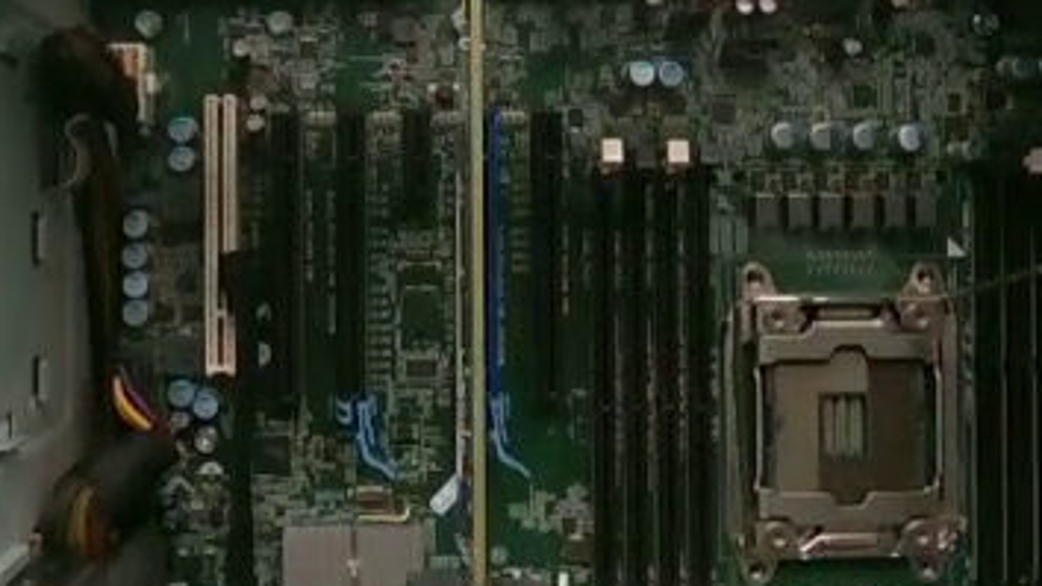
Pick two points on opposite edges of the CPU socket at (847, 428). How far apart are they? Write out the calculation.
True size ≈ 8.3 cm
Endpoints: (847, 295), (847, 558)
Size in the image = 558 - 295 = 263 px
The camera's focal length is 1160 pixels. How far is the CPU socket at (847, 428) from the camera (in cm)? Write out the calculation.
Depth = focal length · true size / size in the image = 1160 · 8.3 / 263 = 36.6 cm
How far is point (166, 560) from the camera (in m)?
0.36
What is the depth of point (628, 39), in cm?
37.3
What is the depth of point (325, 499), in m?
0.37
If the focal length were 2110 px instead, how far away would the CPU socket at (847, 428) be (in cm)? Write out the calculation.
Depth = focal length · true size / size in the image = 2110 · 8.3 / 263 = 66.6 cm
